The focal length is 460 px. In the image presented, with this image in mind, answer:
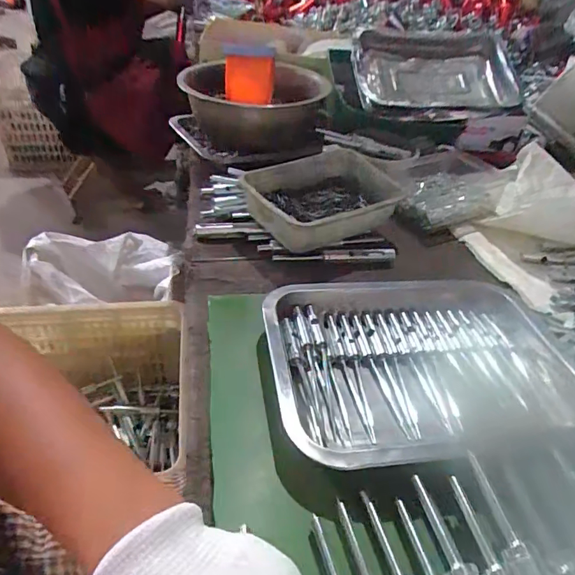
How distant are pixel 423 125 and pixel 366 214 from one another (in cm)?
33.8

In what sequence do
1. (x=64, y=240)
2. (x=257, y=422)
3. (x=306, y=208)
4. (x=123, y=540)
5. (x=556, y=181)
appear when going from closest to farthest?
(x=123, y=540)
(x=257, y=422)
(x=306, y=208)
(x=556, y=181)
(x=64, y=240)

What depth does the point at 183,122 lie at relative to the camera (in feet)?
2.451

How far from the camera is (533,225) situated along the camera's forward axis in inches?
22.03

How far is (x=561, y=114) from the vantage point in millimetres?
883

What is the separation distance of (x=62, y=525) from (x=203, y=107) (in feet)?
1.951

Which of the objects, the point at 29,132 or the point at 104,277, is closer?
the point at 104,277

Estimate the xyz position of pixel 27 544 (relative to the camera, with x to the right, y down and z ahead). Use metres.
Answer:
(-0.205, 0.202, 0.361)

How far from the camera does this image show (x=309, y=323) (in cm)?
41.3

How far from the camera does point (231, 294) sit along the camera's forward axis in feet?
1.514

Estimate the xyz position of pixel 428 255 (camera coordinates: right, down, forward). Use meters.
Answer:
(0.176, -0.040, 0.576)

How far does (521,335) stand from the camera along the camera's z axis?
0.446 meters

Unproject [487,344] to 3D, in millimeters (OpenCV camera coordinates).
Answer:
(191, 54, 438)

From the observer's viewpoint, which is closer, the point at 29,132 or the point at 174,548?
the point at 174,548

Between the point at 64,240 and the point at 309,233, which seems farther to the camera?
the point at 64,240

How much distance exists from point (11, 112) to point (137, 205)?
663 mm

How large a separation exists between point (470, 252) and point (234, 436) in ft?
1.194

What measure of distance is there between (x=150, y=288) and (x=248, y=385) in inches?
26.84

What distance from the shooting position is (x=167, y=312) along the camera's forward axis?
88.0 cm

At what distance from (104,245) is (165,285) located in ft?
0.842

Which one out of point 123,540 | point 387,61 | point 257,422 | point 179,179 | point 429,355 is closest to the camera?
point 123,540

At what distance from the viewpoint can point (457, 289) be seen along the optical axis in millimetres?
470

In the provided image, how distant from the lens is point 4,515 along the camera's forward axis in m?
0.370
